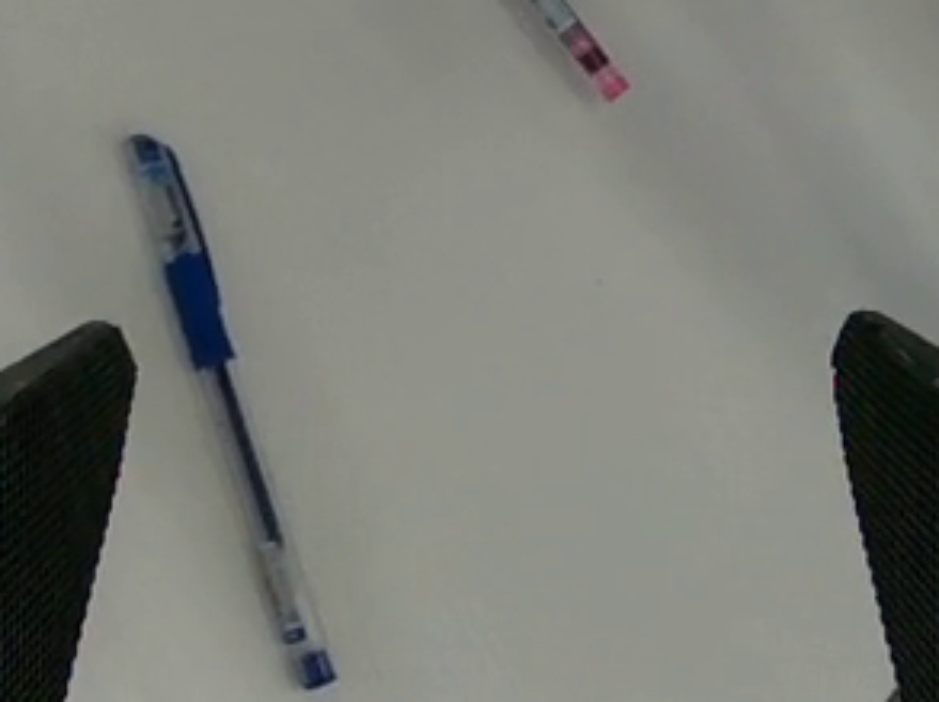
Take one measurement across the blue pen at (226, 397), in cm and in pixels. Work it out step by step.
True span ~ 14.9 cm
Edges: (148, 135), (313, 688)
Span in the image = sqrt((313 - 148)**2 + (688 - 135)**2) = 577 px
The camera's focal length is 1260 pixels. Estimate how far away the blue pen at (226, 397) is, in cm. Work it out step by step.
Depth = focal length * true span / span in the image = 1260 * 14.9 / 577 = 32.5 cm
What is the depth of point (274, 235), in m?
0.356
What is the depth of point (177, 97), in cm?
35.7
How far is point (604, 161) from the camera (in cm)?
44.1
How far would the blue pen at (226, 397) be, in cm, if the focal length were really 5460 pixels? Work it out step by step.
Depth = focal length * true span / span in the image = 5460 * 14.9 / 577 = 141.0 cm
